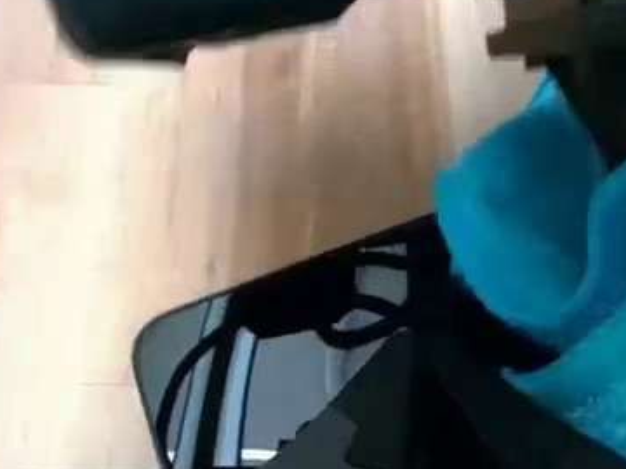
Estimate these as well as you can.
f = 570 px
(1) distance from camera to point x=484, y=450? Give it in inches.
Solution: 2.5 in
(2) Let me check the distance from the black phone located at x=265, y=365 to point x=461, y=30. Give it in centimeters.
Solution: 9.4 cm
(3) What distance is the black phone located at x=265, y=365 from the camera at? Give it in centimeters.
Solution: 11.9 cm
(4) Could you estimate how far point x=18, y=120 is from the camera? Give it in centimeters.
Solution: 13.6 cm
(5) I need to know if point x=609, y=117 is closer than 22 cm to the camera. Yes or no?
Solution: Yes
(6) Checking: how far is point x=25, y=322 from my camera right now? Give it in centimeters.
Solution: 11.6 cm
